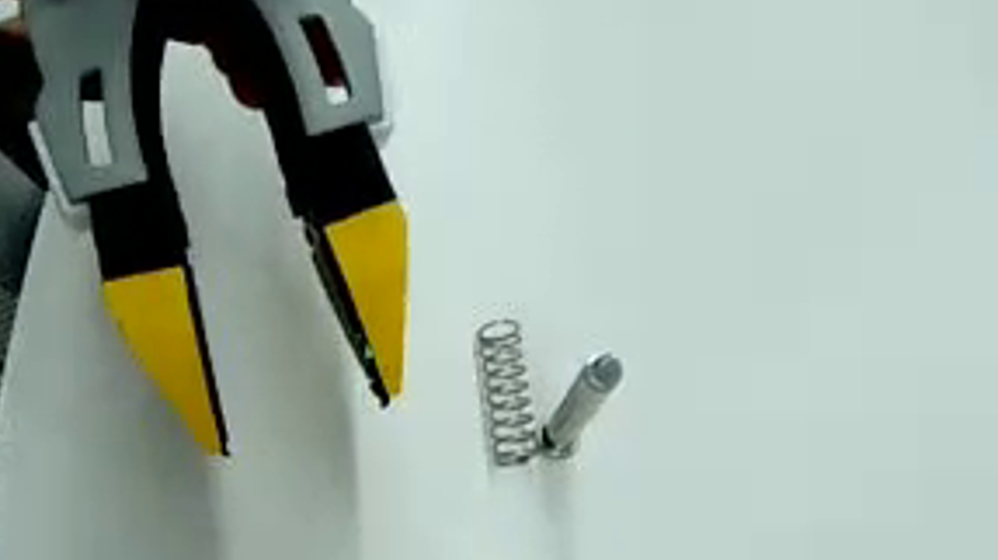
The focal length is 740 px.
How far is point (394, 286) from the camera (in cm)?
17.9
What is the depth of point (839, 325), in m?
0.292
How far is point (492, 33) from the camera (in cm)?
36.3
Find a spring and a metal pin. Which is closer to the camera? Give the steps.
Spring: at (499, 346), depth ≈ 26.6 cm
Metal pin: at (592, 387), depth ≈ 20.6 cm
Compare the depths: 20.6 < 26.6
Answer: metal pin
